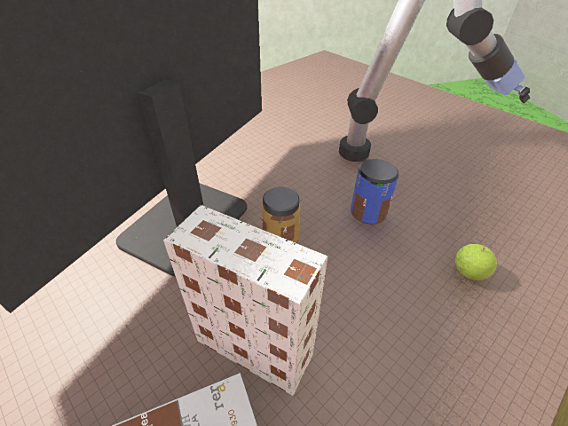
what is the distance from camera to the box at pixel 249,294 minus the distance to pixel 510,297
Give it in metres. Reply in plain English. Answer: Estimated -0.230 m.
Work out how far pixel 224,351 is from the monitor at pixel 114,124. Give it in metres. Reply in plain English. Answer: Straight line: 0.340 m.
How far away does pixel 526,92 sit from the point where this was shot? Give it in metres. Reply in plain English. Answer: Roughly 0.710 m from the viewpoint.
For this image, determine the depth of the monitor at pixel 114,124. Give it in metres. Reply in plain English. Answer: The depth is 0.454 m.
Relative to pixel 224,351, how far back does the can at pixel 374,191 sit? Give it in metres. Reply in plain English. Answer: Around 0.150 m deeper.
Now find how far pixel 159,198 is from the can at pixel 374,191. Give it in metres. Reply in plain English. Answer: They're about 0.444 m apart.
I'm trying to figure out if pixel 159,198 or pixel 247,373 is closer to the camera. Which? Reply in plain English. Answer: Pixel 247,373, I think.
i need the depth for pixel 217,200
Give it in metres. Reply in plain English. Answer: Estimated at 0.719 m.
